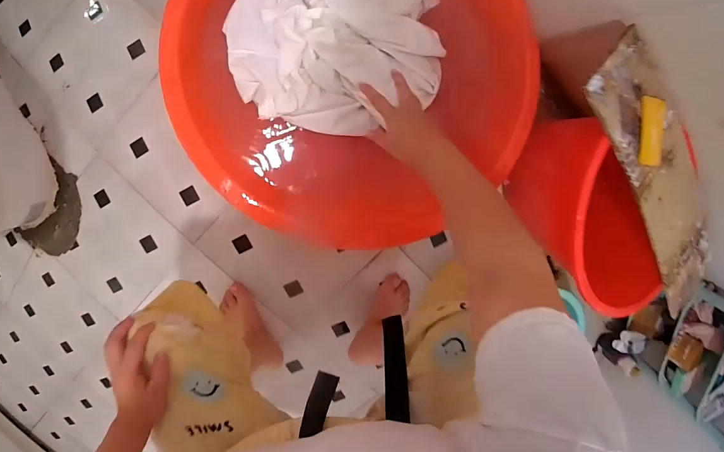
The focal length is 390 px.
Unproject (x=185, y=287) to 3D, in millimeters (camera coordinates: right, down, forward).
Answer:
(-287, 106, 588)

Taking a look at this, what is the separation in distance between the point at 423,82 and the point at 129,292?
784 mm

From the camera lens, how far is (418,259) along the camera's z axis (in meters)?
0.907

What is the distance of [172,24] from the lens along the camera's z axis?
1.699 feet

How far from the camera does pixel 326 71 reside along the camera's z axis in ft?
2.007

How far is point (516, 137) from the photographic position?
65.7cm

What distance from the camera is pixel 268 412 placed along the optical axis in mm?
492

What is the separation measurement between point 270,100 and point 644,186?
651 millimetres

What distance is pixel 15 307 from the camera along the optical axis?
745 millimetres

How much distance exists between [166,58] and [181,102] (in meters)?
0.080

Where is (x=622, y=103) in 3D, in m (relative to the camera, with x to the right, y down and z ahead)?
(0.390, -0.161, 0.452)

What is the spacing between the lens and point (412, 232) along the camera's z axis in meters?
0.788

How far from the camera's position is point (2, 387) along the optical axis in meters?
0.799

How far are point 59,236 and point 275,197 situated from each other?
0.548m

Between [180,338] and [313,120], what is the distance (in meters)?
0.410

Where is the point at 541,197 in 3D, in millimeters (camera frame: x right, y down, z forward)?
(330, -44, 651)

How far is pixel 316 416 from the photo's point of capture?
0.434 metres
